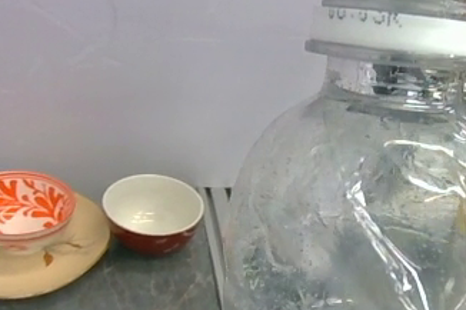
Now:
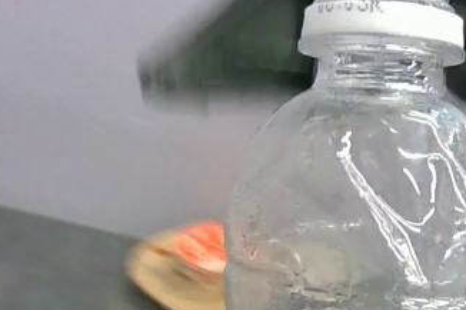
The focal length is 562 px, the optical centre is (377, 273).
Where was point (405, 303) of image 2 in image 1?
moved
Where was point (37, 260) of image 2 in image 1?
out of view
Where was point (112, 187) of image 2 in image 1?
out of view
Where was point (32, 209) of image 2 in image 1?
out of view
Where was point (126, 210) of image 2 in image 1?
out of view
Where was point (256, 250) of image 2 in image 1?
moved
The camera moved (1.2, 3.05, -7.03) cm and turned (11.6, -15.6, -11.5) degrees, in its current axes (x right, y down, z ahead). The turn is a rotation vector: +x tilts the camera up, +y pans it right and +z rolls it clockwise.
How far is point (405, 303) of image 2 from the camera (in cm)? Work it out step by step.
In image 1: it moved, so can't triangulate
Estimated depth ~ 9.5 cm
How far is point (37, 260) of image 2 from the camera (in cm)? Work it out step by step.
In image 1: out of view, so can't triangulate
Estimated depth ~ 75.3 cm
